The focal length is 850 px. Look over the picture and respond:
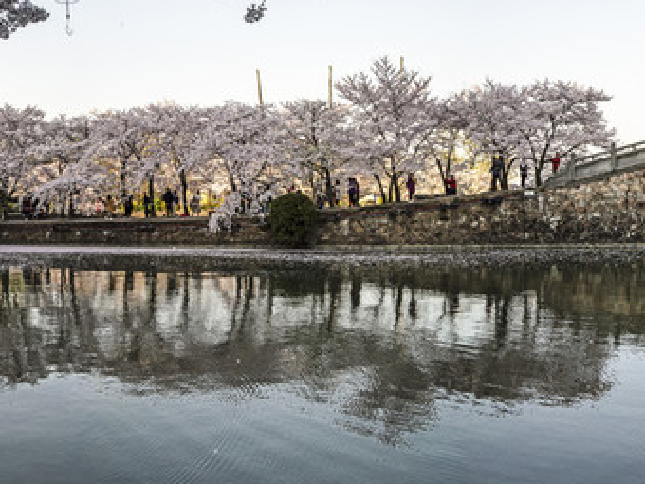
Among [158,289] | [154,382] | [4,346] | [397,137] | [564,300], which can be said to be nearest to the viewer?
[154,382]

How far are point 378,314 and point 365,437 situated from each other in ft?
27.6

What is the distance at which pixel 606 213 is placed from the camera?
3521 cm

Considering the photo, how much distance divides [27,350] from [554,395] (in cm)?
803

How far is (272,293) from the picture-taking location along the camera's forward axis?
20.4 m

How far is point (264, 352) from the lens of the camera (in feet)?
41.3

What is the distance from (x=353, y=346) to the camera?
12.8 metres

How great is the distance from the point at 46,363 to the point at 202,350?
204 centimetres

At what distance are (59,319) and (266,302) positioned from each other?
403cm

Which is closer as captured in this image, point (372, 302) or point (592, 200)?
point (372, 302)

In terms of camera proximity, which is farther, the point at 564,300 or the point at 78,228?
the point at 78,228

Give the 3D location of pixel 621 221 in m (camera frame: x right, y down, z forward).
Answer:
(12.77, -0.88, 34.96)

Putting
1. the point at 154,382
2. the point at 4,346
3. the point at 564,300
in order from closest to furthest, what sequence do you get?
the point at 154,382
the point at 4,346
the point at 564,300

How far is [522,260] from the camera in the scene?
28.9 metres

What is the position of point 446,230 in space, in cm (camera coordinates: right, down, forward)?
(539, -48, 3627)

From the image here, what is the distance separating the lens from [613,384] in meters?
9.78

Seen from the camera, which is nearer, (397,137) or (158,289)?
(158,289)

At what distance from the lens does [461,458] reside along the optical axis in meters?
7.20

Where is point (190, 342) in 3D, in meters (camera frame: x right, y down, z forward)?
(-1.95, 1.55, 13.67)

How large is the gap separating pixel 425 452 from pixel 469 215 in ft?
96.5

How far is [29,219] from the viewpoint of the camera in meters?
48.1

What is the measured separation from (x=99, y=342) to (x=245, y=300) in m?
5.28

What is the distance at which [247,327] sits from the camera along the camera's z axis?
1501 cm
